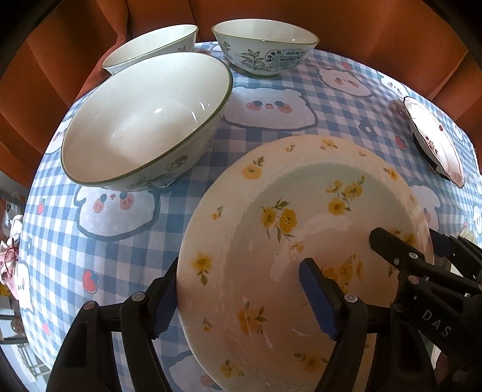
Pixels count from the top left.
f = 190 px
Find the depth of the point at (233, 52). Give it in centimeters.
14.3 centimetres
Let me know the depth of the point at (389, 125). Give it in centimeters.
18.2 centimetres
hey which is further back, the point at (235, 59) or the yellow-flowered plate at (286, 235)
The point at (235, 59)
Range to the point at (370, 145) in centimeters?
16.6 centimetres
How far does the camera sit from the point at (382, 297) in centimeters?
10.8 centimetres
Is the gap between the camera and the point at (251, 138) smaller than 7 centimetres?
No
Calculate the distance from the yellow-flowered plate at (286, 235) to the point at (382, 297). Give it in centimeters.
10.2 centimetres
